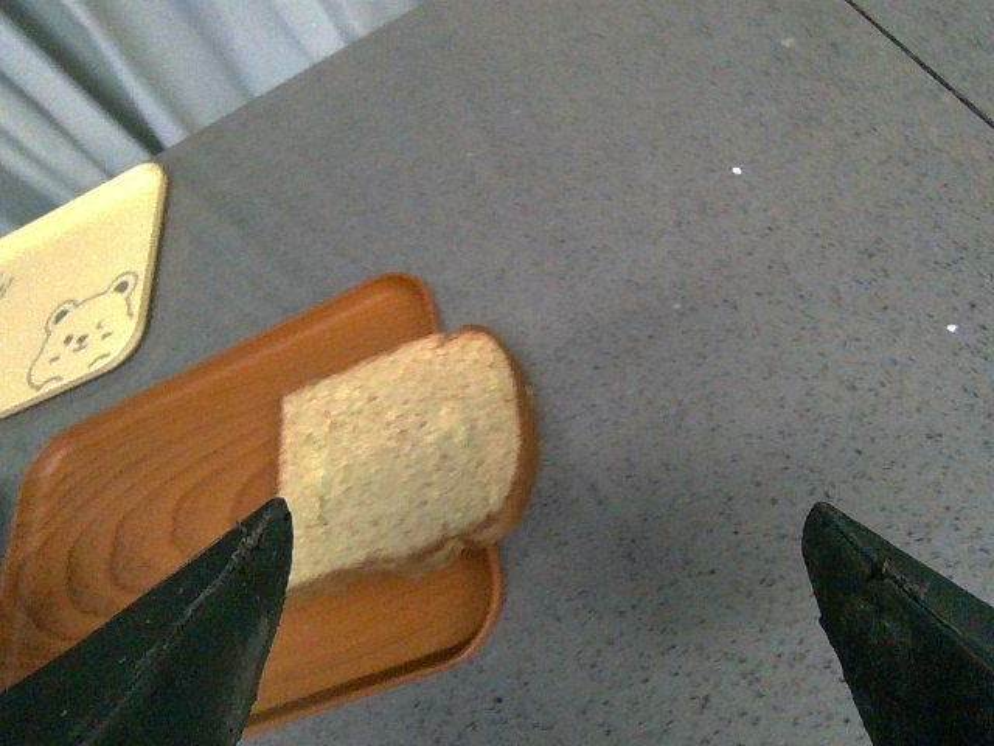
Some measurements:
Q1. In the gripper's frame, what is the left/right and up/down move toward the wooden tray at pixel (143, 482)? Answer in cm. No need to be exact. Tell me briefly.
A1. Move 23 cm left and 18 cm down.

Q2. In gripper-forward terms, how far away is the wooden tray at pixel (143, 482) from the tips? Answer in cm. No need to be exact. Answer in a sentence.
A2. The forward offset of the wooden tray at pixel (143, 482) from the gripper's fingertips along the gripper's axis is 22 cm.

